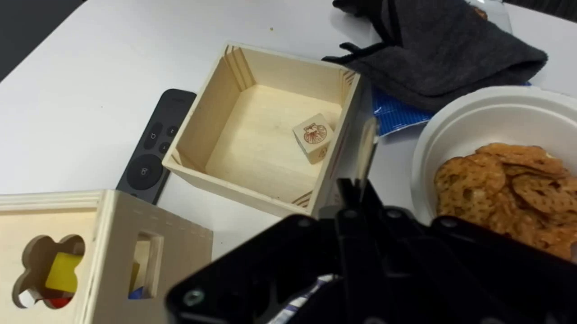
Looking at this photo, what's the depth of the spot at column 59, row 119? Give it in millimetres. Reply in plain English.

The camera depth at the spot at column 59, row 119 is 386 mm.

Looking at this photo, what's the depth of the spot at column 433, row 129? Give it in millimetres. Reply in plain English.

The camera depth at the spot at column 433, row 129 is 249 mm.

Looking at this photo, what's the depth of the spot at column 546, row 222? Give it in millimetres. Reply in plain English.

The camera depth at the spot at column 546, row 222 is 244 mm.

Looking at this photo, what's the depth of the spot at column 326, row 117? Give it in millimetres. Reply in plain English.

The camera depth at the spot at column 326, row 117 is 326 mm.

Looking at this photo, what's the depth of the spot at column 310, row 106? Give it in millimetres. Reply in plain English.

The camera depth at the spot at column 310, row 106 is 335 mm.

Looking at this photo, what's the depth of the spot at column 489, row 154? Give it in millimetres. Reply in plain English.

The camera depth at the spot at column 489, row 154 is 256 mm.

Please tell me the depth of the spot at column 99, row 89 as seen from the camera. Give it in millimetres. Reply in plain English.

The spot at column 99, row 89 is at a depth of 392 mm.

